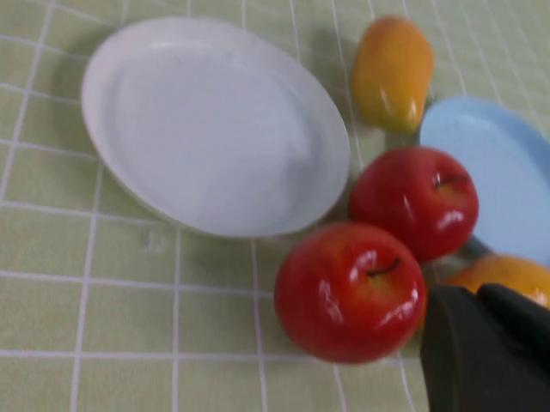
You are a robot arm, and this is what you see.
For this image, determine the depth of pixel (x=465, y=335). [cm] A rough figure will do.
9
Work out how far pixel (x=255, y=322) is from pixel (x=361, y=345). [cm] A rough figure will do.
7
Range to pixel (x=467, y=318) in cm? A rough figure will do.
9
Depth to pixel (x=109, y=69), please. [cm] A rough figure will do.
34
